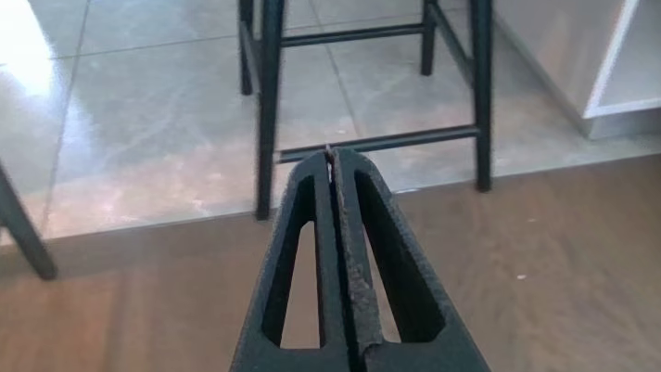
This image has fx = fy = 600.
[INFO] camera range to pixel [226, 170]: 114.3 cm
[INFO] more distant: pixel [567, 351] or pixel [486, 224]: pixel [486, 224]
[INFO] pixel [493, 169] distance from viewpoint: 113.8 cm
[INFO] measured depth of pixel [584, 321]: 91.2 cm
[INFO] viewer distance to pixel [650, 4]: 131.6 cm
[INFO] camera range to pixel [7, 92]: 132.8 cm
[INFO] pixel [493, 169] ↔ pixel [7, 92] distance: 108.3 cm
